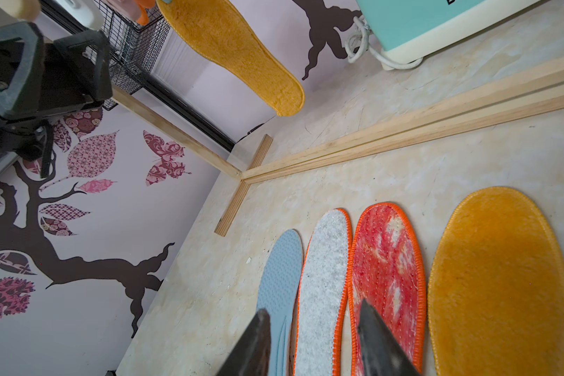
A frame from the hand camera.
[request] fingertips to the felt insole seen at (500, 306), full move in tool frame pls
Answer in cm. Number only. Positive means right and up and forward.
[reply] (12.0, -4.5, 4.2)
